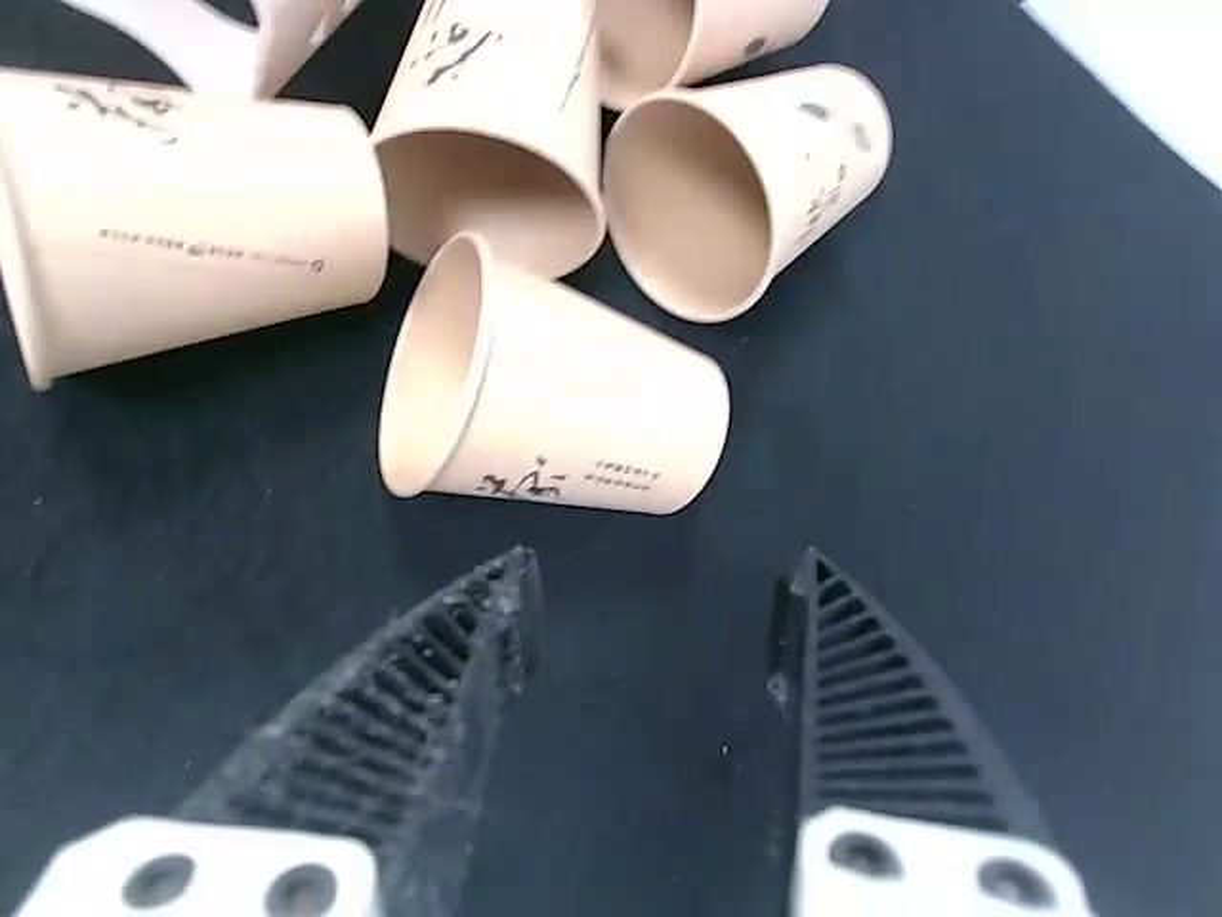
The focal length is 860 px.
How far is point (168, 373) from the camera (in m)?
0.243
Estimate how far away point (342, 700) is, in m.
0.097
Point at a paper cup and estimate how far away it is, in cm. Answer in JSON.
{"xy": [527, 392], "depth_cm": 20.8}
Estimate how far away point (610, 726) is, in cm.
27.4
